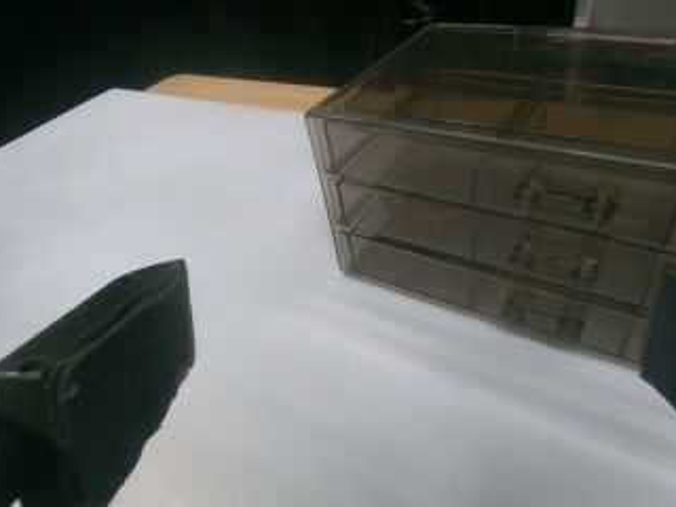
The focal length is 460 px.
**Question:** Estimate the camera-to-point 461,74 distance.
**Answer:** Roughly 28.3 cm

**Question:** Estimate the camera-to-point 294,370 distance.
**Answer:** Roughly 23.4 cm

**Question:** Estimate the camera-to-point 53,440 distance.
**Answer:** Roughly 6.0 cm

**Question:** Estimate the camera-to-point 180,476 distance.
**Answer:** Roughly 20.4 cm

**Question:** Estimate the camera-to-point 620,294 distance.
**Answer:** Roughly 17.7 cm

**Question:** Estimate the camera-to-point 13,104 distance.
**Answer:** Roughly 85.7 cm

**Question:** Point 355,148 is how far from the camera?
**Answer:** Roughly 20.8 cm

